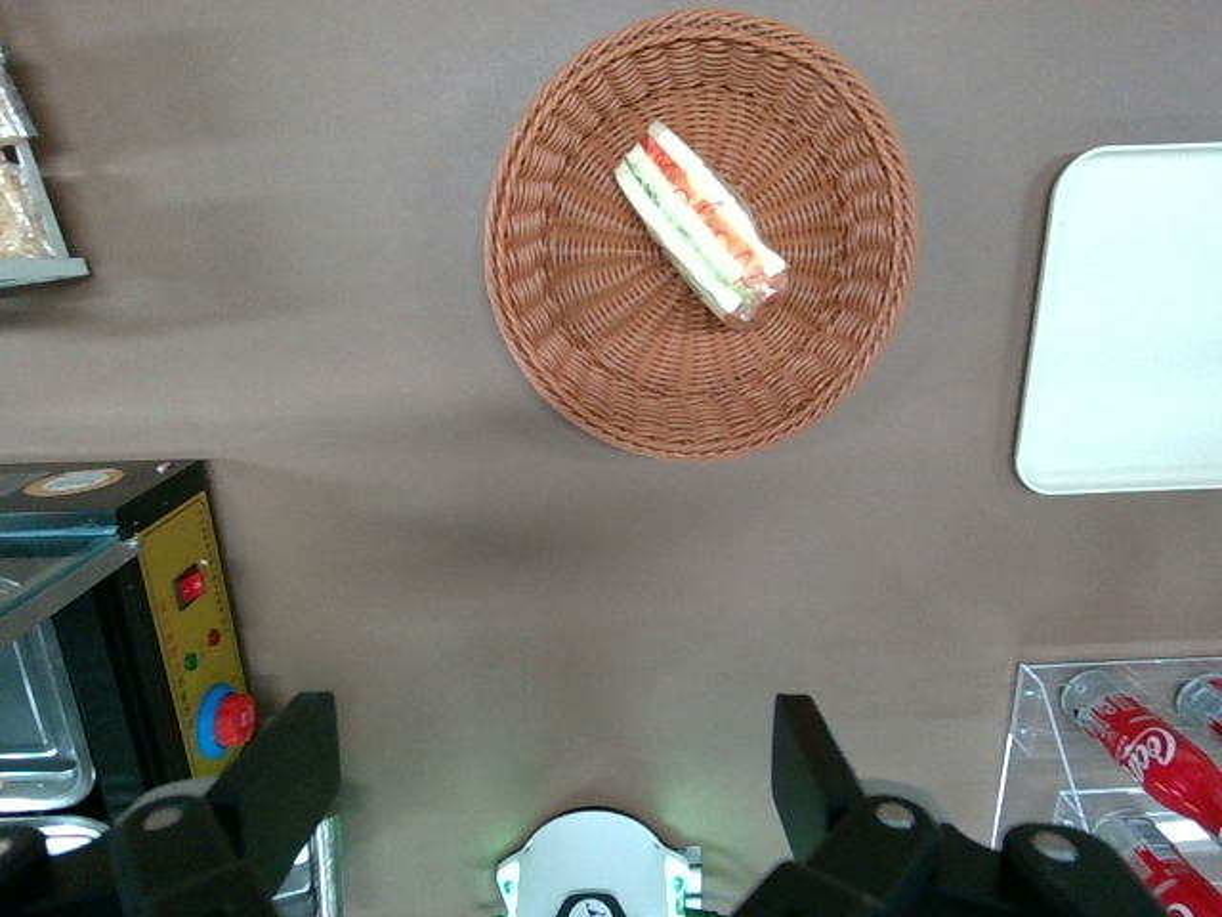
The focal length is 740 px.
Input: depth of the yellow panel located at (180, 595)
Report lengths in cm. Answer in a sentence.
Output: The range from the camera to the yellow panel located at (180, 595) is 55.2 cm.
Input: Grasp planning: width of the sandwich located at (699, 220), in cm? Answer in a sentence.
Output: The physical width of the sandwich located at (699, 220) comes out to 5.3 cm.
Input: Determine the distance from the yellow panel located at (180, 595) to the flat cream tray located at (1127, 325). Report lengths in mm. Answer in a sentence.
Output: The distance of the yellow panel located at (180, 595) from the flat cream tray located at (1127, 325) is about 755 mm.
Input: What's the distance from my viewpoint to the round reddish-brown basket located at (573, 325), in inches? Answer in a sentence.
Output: The distance between the lens and the round reddish-brown basket located at (573, 325) is 22.1 in.
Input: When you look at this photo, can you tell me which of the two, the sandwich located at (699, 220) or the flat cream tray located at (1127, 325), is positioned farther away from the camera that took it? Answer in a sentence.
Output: Comparing the sandwich located at (699, 220) with the flat cream tray located at (1127, 325), the object at greater depth is the flat cream tray.
